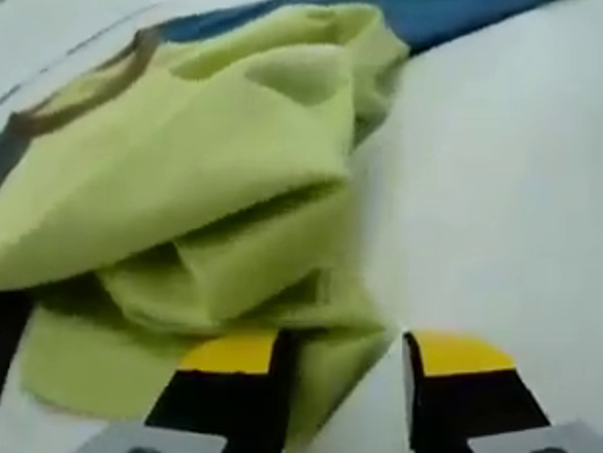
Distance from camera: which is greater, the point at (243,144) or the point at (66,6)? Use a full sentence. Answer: When the point at (243,144) and the point at (66,6) are compared by camera distance, the farther is the point at (66,6).
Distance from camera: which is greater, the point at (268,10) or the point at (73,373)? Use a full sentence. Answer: When the point at (268,10) and the point at (73,373) are compared by camera distance, the farther is the point at (268,10).
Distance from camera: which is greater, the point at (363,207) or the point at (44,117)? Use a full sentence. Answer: When the point at (363,207) and the point at (44,117) are compared by camera distance, the farther is the point at (44,117).
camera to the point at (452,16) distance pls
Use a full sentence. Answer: From where the picture was taken, the point at (452,16) is about 235 millimeters away.
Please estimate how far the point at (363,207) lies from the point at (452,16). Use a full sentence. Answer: Going straight from the point at (363,207) to the point at (452,16) covers 165 millimeters.
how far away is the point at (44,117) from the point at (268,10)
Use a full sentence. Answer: The 3D distance between the point at (268,10) and the point at (44,117) comes to 182 millimeters.
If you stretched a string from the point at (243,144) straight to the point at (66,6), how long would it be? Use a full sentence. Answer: As the crow flies, the point at (243,144) to the point at (66,6) is 501 millimeters.
